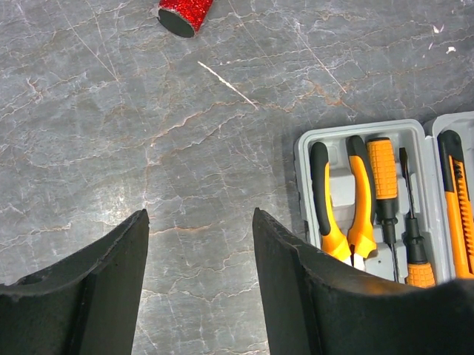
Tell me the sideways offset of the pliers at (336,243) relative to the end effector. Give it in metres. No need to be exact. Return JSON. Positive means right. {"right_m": 0.12}
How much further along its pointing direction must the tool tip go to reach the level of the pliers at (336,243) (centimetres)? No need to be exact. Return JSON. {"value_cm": 5}
